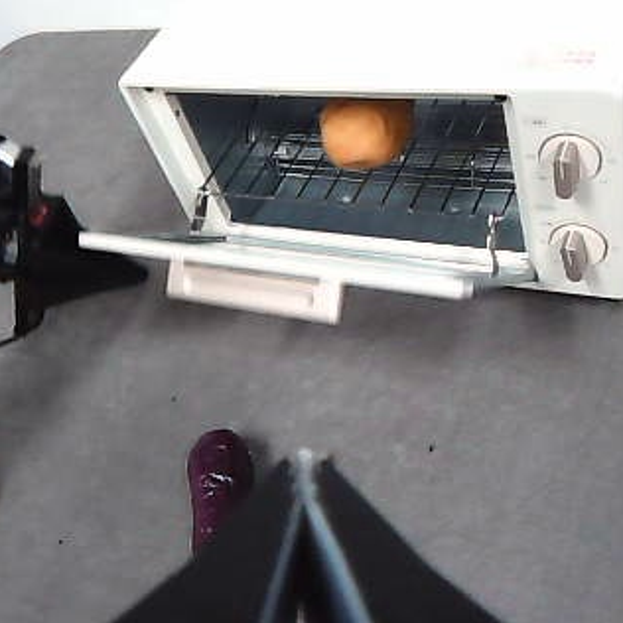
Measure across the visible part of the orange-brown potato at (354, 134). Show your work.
Real span ≈ 6.1 cm
Endpoints: (322, 134), (409, 134)
Span in the image = 409 - 322 = 87 px
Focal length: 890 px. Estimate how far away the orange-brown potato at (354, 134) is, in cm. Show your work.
Depth = focal length · real span / span in the image = 890 · 6.1 / 87 = 62.4 cm
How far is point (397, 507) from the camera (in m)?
0.592
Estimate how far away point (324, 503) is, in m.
0.113
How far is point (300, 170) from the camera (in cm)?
77.5
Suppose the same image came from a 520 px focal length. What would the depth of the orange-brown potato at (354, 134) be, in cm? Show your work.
Depth = focal length · real span / span in the image = 520 · 6.1 / 87 = 36.5 cm
